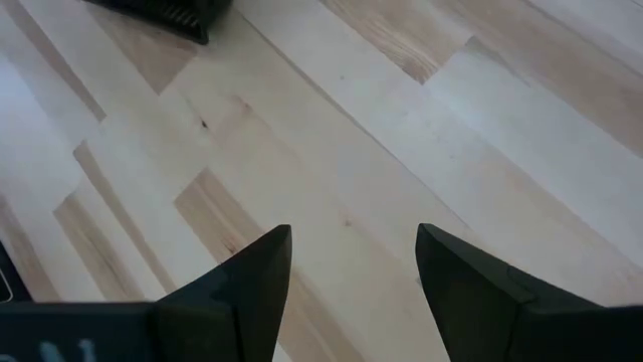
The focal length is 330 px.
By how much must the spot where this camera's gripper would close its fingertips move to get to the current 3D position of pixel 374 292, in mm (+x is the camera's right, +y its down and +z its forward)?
(17, 48, 89)

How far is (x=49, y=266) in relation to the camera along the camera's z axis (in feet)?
0.882

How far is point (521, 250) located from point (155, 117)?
27.1cm

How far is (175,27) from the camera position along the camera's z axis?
0.246 meters

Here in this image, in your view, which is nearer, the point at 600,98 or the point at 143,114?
the point at 600,98

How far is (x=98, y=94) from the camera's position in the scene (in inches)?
10.87

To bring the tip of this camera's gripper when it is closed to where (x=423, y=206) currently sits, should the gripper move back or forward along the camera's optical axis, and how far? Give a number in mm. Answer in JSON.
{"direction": "forward", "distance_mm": 87}

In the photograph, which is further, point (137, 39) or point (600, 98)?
point (137, 39)

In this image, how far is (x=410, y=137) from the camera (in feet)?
0.667

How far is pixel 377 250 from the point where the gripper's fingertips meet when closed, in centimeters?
9.6

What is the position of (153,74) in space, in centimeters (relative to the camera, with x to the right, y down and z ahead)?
(-14.2, -8.7, 26.2)

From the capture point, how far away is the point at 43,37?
304mm

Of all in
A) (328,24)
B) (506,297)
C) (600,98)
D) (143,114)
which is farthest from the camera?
(143,114)

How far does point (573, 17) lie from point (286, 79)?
178mm

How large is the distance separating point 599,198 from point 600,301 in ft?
0.175

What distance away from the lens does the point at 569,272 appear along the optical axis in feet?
0.567

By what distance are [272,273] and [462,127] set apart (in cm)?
15.9

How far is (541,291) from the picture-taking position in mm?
63

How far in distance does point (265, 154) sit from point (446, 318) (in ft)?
0.558

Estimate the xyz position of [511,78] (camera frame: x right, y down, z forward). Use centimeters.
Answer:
(10.8, -6.1, 19.2)

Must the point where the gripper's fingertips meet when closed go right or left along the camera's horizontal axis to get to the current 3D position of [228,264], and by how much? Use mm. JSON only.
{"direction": "left", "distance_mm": 33}

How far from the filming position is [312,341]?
20.4cm

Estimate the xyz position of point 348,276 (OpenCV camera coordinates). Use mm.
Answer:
(12, 58, 203)

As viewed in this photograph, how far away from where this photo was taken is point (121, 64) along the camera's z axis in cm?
27.3

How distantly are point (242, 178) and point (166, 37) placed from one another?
0.139 m

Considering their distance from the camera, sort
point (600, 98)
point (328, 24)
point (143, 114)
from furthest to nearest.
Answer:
point (143, 114)
point (328, 24)
point (600, 98)

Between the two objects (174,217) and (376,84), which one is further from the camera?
(174,217)
